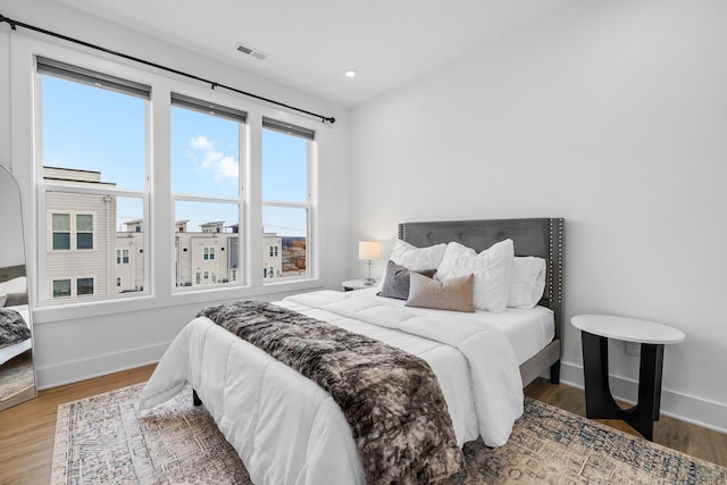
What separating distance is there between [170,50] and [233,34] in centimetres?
63

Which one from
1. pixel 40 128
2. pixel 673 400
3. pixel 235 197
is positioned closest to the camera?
pixel 673 400

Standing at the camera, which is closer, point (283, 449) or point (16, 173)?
point (283, 449)

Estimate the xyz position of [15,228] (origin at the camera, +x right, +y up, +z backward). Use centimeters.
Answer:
(-240, 9, -235)

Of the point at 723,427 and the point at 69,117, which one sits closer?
the point at 723,427

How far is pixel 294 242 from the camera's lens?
4.16 m

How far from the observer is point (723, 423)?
78.4 inches

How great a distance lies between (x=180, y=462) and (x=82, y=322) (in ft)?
5.55

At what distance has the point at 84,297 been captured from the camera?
9.12ft

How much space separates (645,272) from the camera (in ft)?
7.37

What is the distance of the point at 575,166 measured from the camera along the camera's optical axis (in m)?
2.53

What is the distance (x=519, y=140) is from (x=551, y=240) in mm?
884

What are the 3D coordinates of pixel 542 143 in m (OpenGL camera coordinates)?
(1.42, 0.79, -2.71)

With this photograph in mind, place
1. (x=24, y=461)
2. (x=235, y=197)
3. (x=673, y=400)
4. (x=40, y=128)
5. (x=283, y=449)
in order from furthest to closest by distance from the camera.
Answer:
1. (x=235, y=197)
2. (x=40, y=128)
3. (x=673, y=400)
4. (x=24, y=461)
5. (x=283, y=449)

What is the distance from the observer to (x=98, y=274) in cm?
284

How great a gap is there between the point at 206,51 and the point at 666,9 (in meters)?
3.53

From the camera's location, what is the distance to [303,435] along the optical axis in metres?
1.20

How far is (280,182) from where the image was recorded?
399 cm

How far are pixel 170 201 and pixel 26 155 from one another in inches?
38.1

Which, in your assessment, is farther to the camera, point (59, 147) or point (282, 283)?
point (282, 283)

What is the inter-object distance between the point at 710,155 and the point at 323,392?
8.38ft

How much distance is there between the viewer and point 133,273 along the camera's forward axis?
3.00m

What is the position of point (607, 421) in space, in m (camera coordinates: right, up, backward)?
(1.47, -1.08, -2.06)
